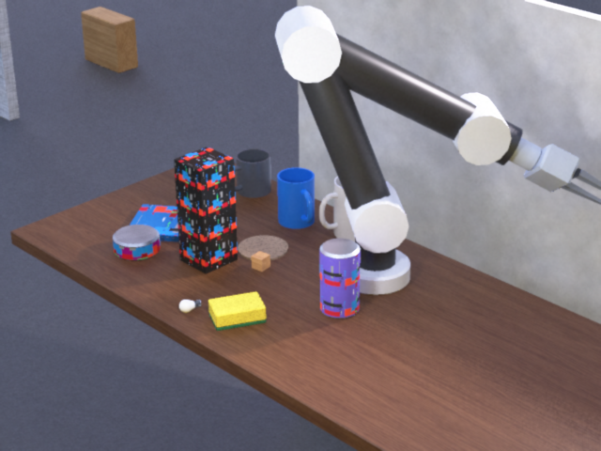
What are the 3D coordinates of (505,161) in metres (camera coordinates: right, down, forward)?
(0.354, -0.111, 2.226)

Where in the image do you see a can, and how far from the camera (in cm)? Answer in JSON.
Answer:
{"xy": [136, 242], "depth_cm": 232.4}

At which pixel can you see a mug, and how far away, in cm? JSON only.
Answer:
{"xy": [253, 173], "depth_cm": 253.7}

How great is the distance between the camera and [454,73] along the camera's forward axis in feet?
8.348

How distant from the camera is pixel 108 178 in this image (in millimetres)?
4544

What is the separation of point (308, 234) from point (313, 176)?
110 mm

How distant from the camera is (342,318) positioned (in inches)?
84.51

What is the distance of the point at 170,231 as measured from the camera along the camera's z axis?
7.907 ft

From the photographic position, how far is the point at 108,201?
8.378 feet

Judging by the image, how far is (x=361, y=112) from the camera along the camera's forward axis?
277.6 centimetres

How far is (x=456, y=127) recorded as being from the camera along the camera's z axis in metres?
2.185

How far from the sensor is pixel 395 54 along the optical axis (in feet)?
8.673

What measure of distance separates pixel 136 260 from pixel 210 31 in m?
3.735

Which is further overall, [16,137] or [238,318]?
[16,137]

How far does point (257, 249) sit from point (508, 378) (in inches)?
22.74

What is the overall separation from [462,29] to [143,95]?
9.573 feet

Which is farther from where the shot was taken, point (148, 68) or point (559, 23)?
point (148, 68)

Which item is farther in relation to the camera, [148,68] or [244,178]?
[148,68]

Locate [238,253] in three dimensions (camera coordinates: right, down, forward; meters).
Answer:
(-0.113, 0.051, 2.358)
